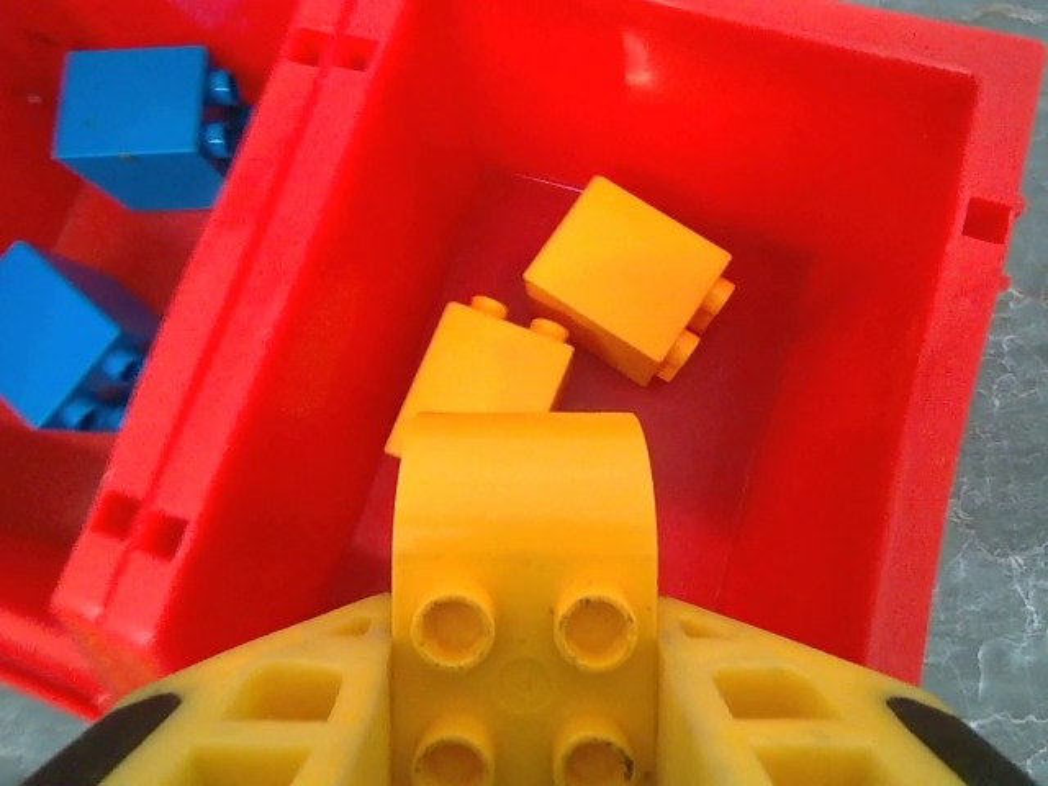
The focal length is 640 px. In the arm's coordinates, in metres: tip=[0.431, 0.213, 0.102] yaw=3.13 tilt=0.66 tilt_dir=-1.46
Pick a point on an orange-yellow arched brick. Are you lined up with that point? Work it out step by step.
Orange-yellow arched brick: at (524, 508)
Going straight down, the gripper lands at: (533, 628)
Offset right in the image ≈ 0.001 m
Offset up in the image ≈ 0.017 m
Image right, in the arm's axes = (cos(yaw), sin(yaw)) = (cos(3.13), sin(3.13)) = (-1.000, 0.012)
Image up, in the arm's axes = (-sin(yaw), cos(yaw)) = (-0.012, -1.000)
Move = offset right × image right + offset up × image up = 0.001 × (-1.000, 0.012) + 0.017 × (-0.012, -1.000) = (-0.001, -0.017) m
New position = tip + move = (0.431, 0.213) + (-0.001, -0.017) = (0.430, 0.196) m
Distance to move = √((-0.001)² + (-0.017)²) = 0.017 m
Lined up (within 0.02 m)? 0.017 < 0.02, so yes
